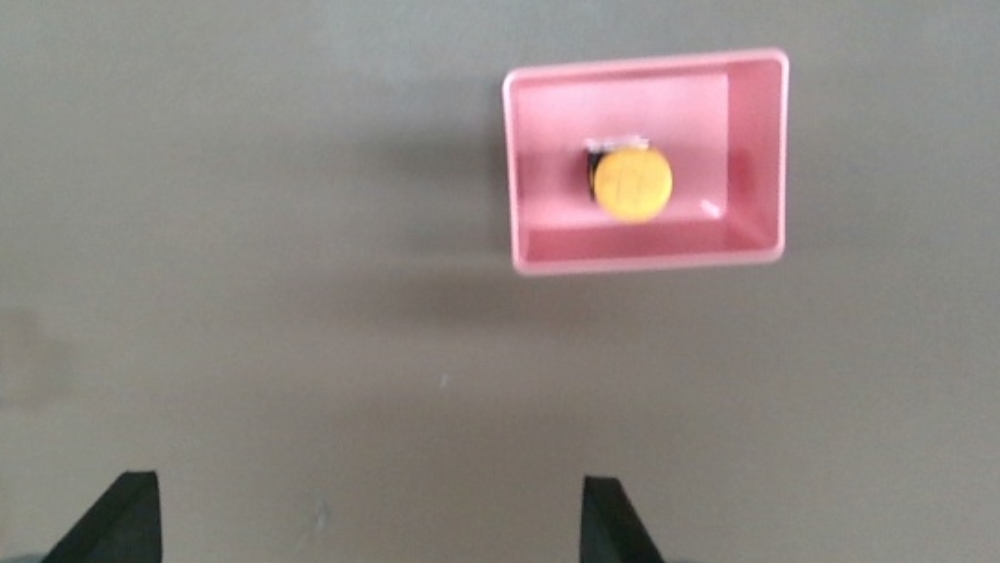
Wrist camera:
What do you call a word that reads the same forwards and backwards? A palindrome
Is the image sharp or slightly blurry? Slightly blurry
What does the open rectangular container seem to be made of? It seems to be made of plastic.
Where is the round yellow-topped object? In the pink container
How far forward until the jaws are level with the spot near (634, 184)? 210 millimetres
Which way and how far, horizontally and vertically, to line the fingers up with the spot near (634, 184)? 120 millimetres to the right, then 61 millimetres up
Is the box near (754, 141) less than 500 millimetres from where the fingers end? yes
